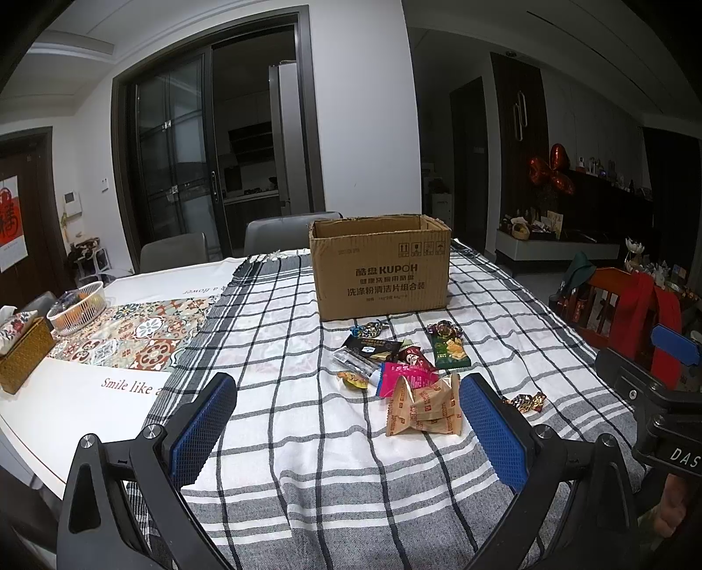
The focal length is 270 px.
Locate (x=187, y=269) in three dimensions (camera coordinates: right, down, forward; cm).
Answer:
(-57.8, -10.3, 84.8)

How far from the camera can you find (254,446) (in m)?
0.25

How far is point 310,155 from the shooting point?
140.6 cm

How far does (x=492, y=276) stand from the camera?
587mm

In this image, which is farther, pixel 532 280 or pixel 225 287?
pixel 532 280

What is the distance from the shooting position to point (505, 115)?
182.6 cm

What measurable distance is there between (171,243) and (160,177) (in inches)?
42.18

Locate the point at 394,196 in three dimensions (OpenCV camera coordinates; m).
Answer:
(0.283, -0.615, 1.536)

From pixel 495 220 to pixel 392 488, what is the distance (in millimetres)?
2885

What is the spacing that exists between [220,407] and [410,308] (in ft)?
1.37

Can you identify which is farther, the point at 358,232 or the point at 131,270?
the point at 131,270

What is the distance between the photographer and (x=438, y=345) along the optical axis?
1.226 ft

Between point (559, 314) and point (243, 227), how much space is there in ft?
11.99

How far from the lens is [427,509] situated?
177 mm

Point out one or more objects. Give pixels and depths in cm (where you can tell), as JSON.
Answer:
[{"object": "checked tablecloth", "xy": [281, 333], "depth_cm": 45.2}, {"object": "open cardboard box", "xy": [380, 267], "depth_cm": 43.1}, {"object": "black pack", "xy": [372, 346], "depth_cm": 37.6}, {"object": "white wire basket", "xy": [79, 305]}, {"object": "tissue box", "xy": [19, 350]}, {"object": "pink pack", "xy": [406, 378], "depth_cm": 27.7}]

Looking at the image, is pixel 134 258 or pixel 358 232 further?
pixel 134 258

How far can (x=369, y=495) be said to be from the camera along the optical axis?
0.650ft

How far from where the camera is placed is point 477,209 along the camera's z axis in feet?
9.24
